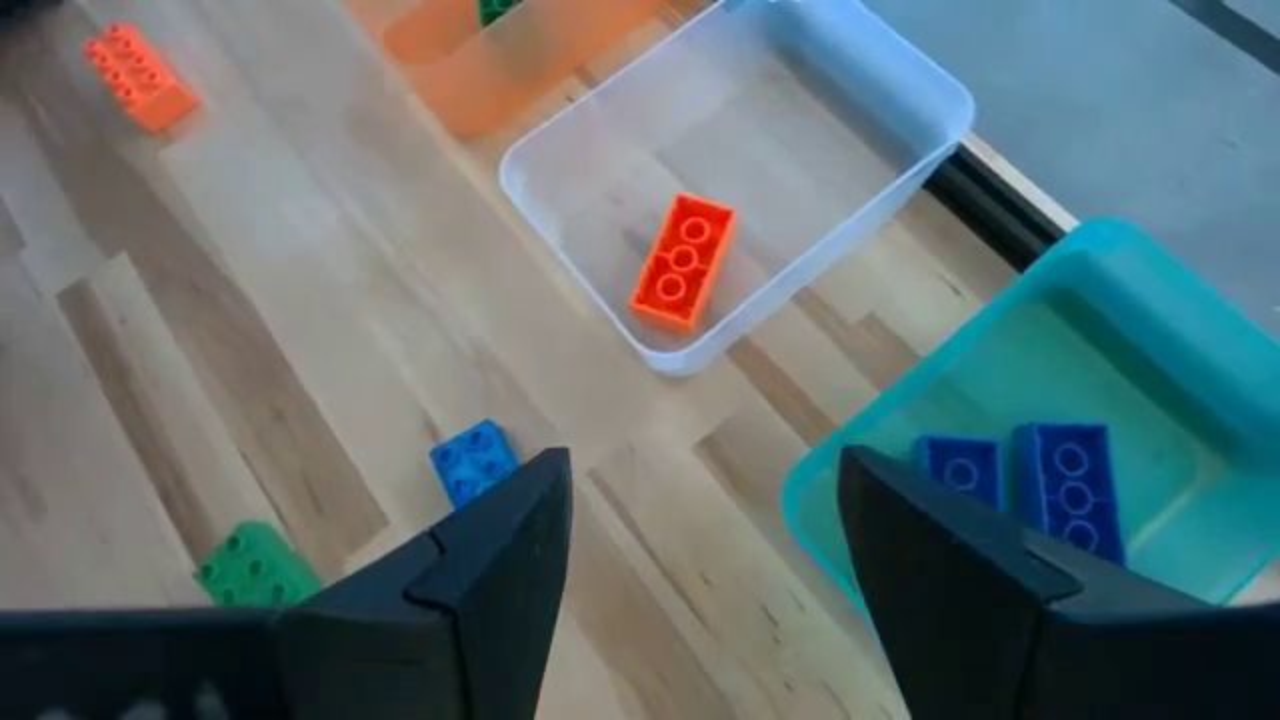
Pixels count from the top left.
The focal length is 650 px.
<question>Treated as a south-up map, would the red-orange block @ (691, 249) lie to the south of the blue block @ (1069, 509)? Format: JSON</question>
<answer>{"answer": "yes"}</answer>
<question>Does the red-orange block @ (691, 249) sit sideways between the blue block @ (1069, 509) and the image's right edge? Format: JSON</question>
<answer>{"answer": "no"}</answer>
